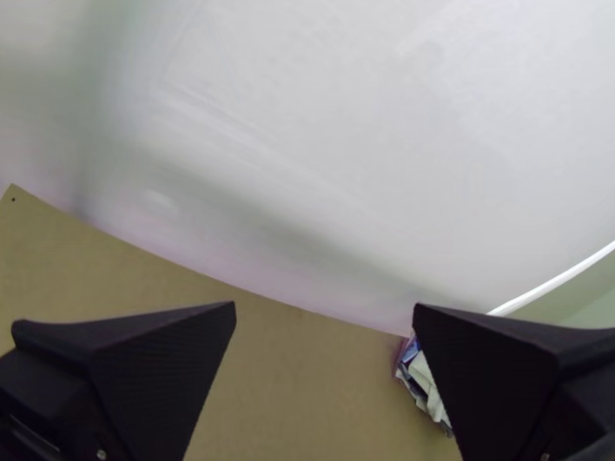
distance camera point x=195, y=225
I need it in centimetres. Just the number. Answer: 51.5
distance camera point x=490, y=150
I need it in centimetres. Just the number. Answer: 40.3
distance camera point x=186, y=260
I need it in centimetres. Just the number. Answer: 59.2
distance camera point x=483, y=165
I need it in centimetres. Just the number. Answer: 42.8
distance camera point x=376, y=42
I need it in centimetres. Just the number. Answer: 28.6
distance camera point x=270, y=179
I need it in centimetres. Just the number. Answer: 44.6
